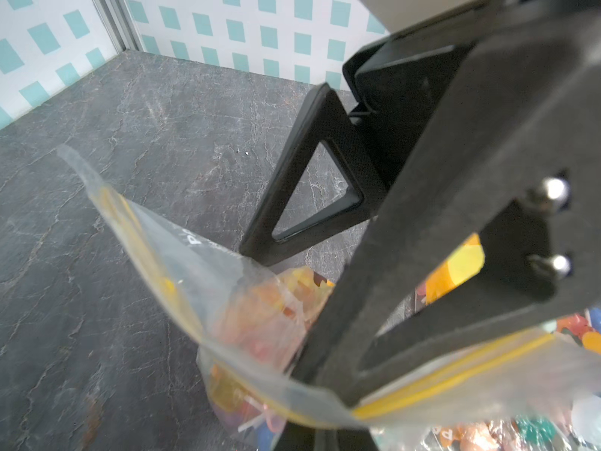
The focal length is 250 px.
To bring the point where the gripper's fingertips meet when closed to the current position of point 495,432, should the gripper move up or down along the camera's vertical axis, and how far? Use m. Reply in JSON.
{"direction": "down", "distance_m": 0.086}

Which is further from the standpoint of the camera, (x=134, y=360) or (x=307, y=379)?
(x=134, y=360)

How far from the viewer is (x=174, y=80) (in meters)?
0.421

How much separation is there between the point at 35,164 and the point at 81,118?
8.5cm

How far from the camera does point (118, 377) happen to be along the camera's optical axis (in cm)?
19.2

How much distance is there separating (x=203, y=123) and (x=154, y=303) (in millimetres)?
238

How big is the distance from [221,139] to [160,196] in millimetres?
107

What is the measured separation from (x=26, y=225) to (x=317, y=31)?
17.52 inches

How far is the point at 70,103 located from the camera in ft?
1.219

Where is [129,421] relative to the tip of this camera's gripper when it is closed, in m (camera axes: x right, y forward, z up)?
(-0.118, 0.082, -0.070)

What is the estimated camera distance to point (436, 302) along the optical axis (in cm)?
6.7

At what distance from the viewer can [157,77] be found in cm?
42.4

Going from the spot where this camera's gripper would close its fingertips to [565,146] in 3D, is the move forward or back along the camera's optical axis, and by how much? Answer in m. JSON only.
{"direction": "back", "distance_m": 0.059}

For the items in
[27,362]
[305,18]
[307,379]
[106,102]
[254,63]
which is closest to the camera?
[307,379]

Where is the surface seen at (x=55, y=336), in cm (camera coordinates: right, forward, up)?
(-17.8, 20.6, -7.5)

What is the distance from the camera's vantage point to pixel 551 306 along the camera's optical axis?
0.059 meters

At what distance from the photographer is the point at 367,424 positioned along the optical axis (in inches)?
2.57

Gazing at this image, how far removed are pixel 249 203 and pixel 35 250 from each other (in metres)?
0.185

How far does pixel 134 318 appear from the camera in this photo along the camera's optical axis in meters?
0.214

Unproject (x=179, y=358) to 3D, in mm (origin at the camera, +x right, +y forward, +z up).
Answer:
(-87, 198, -91)

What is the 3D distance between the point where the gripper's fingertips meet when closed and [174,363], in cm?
14.9

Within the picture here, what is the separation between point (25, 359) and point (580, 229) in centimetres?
30.2

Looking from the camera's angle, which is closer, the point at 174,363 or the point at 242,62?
the point at 174,363

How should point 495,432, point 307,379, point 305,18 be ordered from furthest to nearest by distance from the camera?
point 305,18, point 495,432, point 307,379

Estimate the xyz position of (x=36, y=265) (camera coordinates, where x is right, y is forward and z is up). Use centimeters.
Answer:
(-22.1, 23.8, -3.1)

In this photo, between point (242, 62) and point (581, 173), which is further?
point (242, 62)

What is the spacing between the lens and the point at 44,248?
0.247 meters
